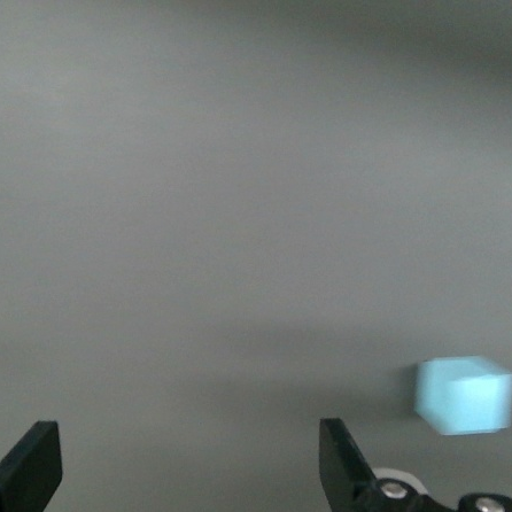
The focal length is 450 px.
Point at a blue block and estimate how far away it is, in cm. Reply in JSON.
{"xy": [465, 394], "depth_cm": 47.2}
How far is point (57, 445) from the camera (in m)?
0.16
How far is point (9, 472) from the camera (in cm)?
11.8
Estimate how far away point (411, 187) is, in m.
0.48
